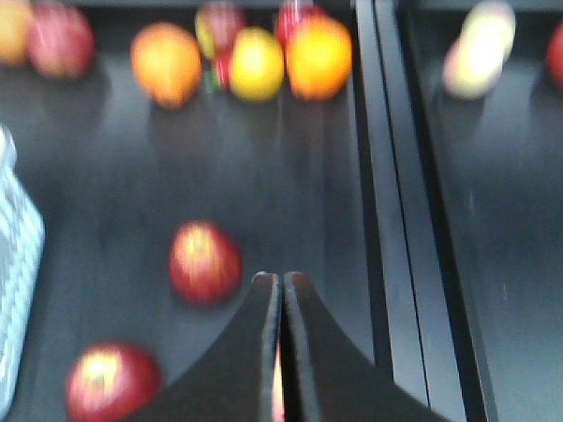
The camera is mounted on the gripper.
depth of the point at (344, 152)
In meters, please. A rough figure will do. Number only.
0.60

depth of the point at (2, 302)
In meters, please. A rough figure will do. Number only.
0.41

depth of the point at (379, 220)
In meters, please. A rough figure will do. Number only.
0.46

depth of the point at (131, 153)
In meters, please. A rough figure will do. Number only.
0.61

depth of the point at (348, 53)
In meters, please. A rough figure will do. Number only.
0.63

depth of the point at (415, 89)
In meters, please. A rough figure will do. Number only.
0.62

